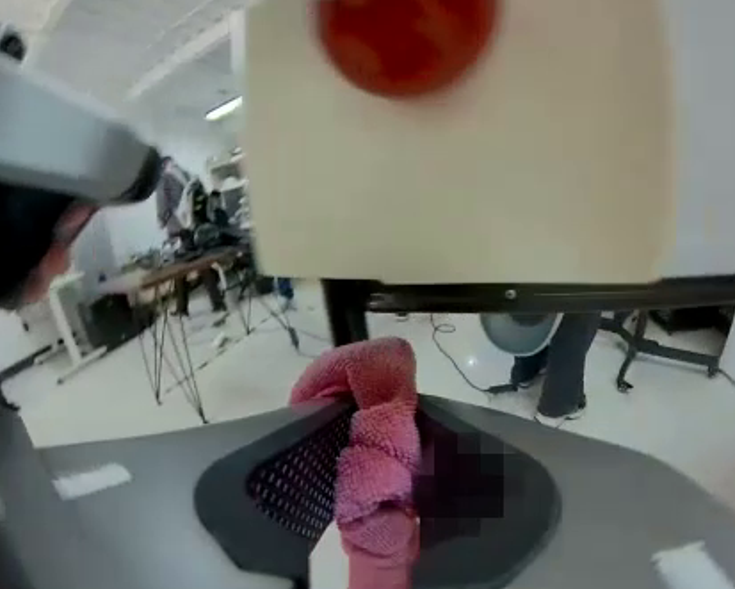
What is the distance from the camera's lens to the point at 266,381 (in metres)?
1.523

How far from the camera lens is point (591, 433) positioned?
85.7 cm

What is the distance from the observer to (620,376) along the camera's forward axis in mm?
966

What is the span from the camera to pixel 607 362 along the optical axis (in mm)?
1114

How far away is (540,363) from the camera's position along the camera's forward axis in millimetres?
971
